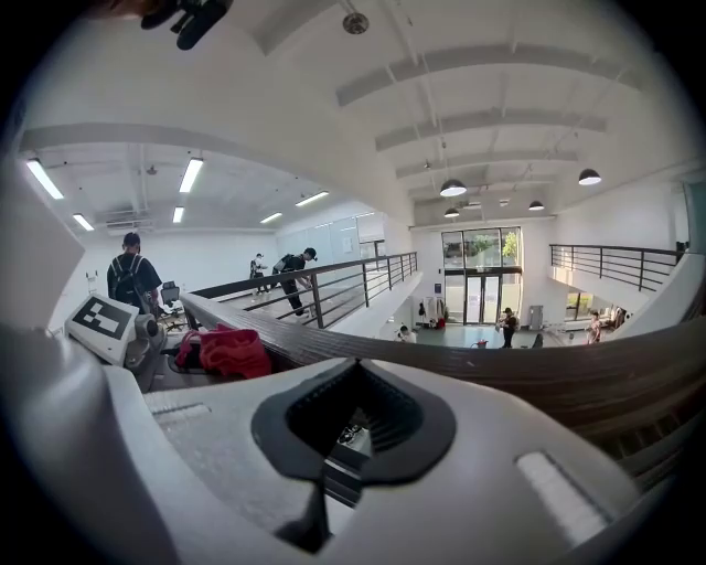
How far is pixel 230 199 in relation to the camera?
4.307m

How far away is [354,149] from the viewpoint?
2.471 m

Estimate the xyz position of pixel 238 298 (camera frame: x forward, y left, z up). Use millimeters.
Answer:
(5586, 4602, -781)

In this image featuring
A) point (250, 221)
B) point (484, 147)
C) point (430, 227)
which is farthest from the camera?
point (430, 227)

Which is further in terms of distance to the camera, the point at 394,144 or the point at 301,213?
the point at 301,213

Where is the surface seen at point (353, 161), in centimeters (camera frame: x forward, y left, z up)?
(245.5, 8.1, 195.2)

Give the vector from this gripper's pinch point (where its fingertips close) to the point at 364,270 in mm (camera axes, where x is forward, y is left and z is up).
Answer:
(2778, -115, 181)

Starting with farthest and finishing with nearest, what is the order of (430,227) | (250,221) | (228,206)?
(430,227)
(250,221)
(228,206)

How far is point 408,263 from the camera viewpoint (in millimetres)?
6062

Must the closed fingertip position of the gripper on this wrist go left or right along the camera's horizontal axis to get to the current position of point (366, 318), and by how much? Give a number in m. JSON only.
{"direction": "right", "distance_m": 0.141}

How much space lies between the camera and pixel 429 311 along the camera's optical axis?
6.981m

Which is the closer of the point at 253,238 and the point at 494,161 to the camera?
the point at 494,161

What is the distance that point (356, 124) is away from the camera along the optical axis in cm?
249.4

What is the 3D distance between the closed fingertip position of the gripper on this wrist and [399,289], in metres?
4.278

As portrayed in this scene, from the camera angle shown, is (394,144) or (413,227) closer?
(394,144)

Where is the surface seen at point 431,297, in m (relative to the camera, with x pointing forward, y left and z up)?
(6.998, -3.256, -0.850)

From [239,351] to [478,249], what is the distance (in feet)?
26.360

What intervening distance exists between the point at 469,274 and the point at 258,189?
8.538 m

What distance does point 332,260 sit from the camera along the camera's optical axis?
5516 millimetres

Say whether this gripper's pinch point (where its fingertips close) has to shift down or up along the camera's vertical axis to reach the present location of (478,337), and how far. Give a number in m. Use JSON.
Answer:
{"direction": "down", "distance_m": 2.303}

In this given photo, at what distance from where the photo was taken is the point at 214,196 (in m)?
3.843

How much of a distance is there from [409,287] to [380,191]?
2.923 meters

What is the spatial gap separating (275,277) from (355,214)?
420.8 cm

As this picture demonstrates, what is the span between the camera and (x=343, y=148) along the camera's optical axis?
2.190m

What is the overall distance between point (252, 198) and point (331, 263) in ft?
11.557

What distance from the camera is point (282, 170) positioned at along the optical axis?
151.3 centimetres

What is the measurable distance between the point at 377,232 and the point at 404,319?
153.19 inches
